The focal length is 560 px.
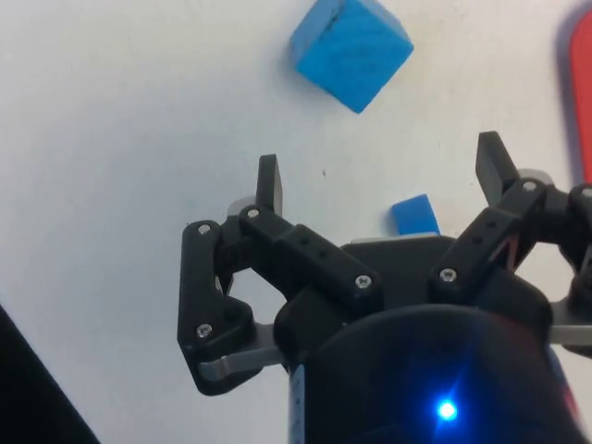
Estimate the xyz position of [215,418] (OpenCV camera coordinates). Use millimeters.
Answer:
(-84, 192, 580)

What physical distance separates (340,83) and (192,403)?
375 millimetres

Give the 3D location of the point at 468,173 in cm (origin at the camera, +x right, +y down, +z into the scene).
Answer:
(12.7, -4.4, 42.0)

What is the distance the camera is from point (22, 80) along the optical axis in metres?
0.372

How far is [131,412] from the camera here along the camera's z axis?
22.41 inches

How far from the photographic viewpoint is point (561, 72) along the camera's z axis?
37.7cm

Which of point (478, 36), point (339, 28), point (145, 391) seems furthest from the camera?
point (145, 391)

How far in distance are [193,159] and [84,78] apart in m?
0.088

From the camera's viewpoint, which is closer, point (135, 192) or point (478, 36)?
point (478, 36)

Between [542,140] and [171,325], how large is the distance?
0.338 meters

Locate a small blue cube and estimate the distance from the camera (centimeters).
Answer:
(415,217), 42.1 centimeters

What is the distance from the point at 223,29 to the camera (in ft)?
1.173

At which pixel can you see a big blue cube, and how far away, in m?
(351,51), 0.315 m

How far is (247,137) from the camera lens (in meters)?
0.400

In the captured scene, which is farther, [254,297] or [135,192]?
[254,297]

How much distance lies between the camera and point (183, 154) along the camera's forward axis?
1.332ft

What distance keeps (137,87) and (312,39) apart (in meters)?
0.130

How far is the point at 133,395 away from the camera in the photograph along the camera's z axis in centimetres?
55.5

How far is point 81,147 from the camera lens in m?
0.401
